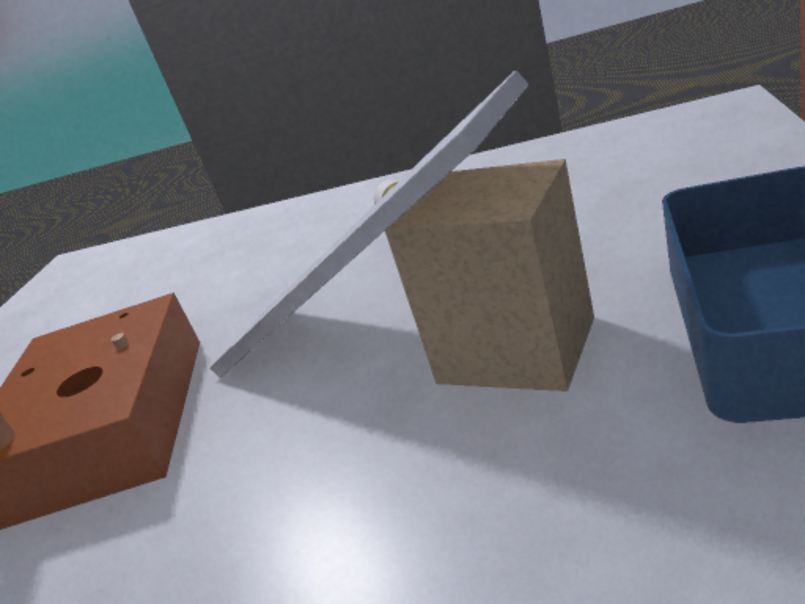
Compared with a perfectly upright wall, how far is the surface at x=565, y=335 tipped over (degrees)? 0 degrees
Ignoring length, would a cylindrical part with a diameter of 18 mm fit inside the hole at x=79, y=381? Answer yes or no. yes
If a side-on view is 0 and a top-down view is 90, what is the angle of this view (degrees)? 29 degrees
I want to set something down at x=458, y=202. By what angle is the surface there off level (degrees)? 0 degrees
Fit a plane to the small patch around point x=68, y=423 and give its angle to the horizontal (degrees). 0 degrees
